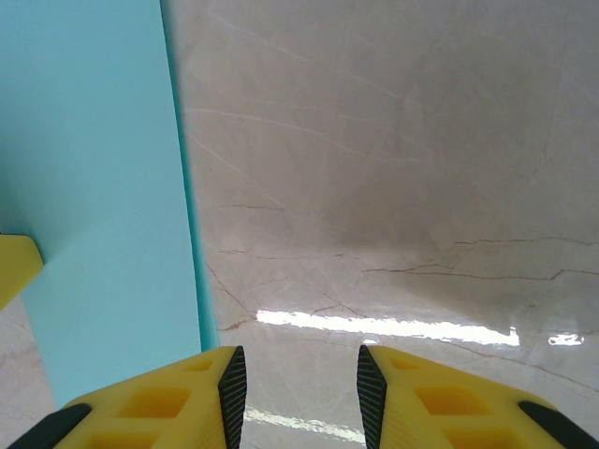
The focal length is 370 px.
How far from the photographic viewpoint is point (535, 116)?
8.4 cm

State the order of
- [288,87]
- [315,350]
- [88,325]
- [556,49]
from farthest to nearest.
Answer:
[88,325] → [315,350] → [288,87] → [556,49]

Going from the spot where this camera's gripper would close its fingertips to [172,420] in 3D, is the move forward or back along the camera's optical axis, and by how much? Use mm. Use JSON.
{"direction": "back", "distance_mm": 34}

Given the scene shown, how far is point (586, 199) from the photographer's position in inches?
3.35

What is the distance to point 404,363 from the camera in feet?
0.26

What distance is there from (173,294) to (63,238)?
65 millimetres

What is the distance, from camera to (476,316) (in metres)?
0.10

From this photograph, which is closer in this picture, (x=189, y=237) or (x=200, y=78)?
(x=200, y=78)

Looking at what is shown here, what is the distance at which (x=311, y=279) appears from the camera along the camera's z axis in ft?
0.40

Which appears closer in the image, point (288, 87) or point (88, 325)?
point (288, 87)

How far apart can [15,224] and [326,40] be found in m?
0.18

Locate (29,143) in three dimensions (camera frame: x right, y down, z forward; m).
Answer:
(-0.116, -0.036, 0.159)

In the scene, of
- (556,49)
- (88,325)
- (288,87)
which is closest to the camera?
(556,49)

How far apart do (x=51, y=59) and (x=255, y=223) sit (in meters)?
0.10

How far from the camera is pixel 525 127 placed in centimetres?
8.6

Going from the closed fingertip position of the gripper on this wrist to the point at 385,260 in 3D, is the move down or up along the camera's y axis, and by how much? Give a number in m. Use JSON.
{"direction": "up", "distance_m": 0.025}

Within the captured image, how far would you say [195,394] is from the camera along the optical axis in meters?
0.07

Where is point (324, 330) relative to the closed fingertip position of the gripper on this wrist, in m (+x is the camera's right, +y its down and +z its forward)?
(0.008, 0.001, 0.033)

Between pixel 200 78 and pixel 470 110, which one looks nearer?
pixel 470 110

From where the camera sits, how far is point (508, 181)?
3.56 inches

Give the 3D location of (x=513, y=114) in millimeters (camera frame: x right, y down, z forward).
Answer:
(51, -26, 86)

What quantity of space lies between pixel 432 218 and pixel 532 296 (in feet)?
0.11

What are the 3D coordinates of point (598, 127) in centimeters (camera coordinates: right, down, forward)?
(6.7, -2.2, 8.0)

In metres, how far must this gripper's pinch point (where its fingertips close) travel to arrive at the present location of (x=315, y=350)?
0.04

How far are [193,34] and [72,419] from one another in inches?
4.15

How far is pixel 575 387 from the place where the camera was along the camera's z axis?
9.8 cm

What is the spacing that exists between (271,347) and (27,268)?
102 mm
